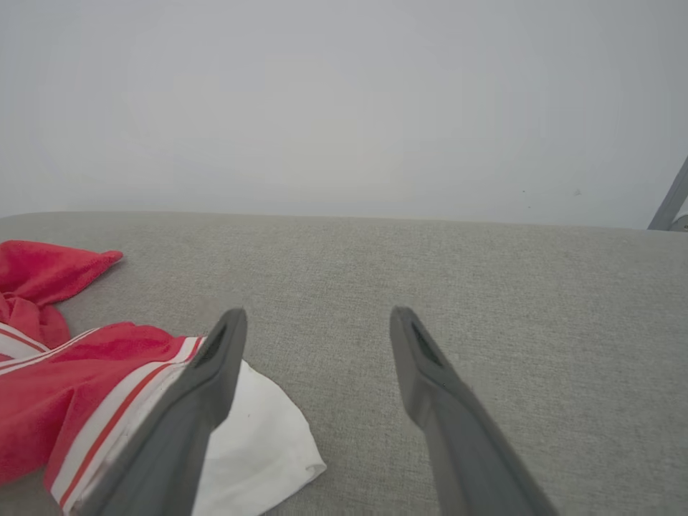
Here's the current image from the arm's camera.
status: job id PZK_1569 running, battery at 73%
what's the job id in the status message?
the job id is PZK_1569.
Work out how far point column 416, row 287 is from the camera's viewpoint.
about 0.293 m
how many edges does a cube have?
twelve edges
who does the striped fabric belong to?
can't tell from the photo
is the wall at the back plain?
yep, it's pretty plain
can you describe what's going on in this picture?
a red and white piece of fabric with stripes lies crumpled on the left side of a flat grey textured surface. two dark gripper fingers reach in from the bottom, and a plain pale wall fills the background.
